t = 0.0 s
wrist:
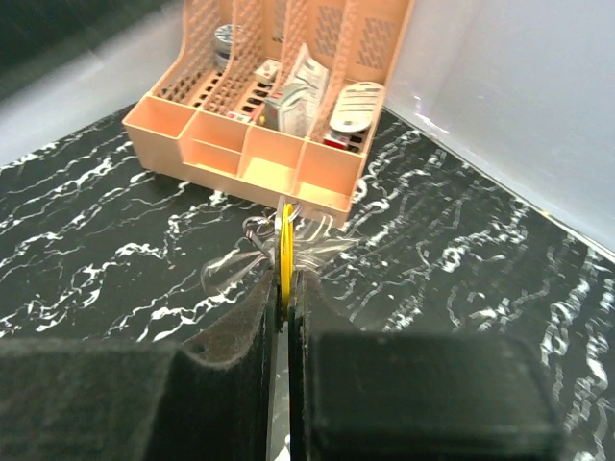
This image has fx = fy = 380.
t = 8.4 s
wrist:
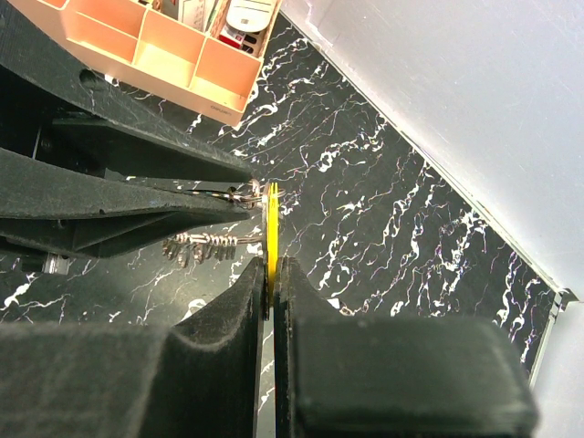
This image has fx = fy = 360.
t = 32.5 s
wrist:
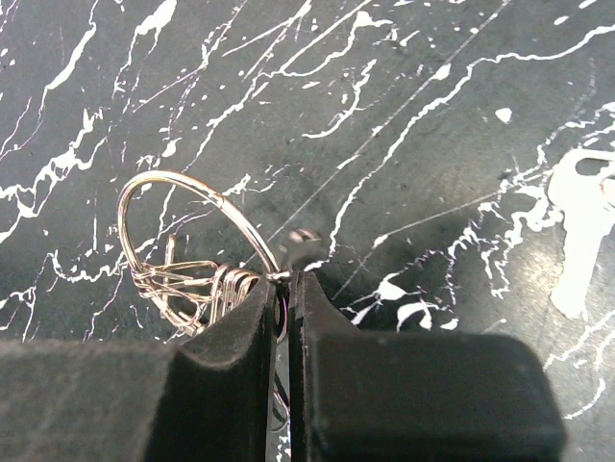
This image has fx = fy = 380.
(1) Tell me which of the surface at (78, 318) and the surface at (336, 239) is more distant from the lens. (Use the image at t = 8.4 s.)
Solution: the surface at (336, 239)
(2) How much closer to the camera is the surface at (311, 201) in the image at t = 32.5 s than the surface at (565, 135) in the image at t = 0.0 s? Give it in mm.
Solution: 381 millimetres
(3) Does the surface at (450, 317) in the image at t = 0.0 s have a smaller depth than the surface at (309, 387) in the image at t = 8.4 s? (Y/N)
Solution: N
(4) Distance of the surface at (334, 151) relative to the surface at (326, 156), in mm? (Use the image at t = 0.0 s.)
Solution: 16 millimetres
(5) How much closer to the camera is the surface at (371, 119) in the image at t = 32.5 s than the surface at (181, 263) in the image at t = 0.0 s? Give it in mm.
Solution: 352 millimetres
